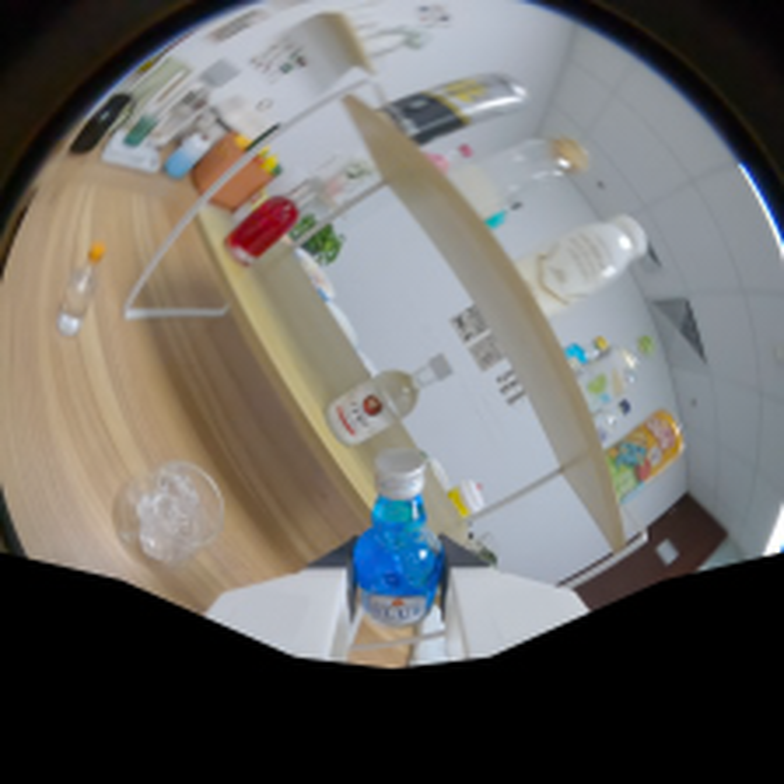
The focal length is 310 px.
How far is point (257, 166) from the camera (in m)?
0.512
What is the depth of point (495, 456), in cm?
207.4
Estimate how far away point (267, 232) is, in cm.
21.3
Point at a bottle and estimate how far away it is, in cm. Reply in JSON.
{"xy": [376, 404], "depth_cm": 21.7}
